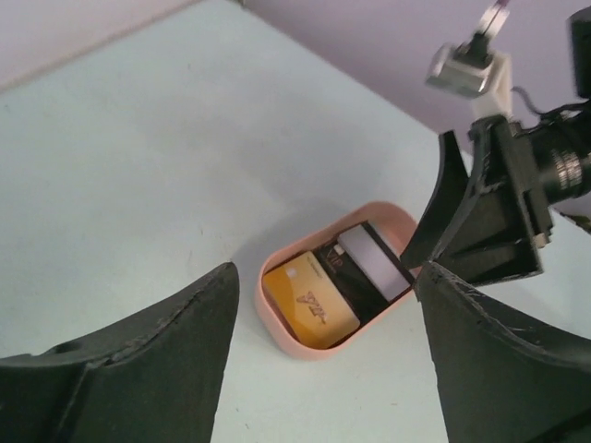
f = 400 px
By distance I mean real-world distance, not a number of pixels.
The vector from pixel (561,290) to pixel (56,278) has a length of 553 millimeters.
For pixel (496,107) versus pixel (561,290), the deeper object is pixel (561,290).
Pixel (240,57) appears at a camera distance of 551 millimeters.
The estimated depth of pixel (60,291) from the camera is 340 millimeters.
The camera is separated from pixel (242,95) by 513 millimeters.
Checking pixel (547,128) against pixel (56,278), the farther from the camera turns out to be pixel (56,278).
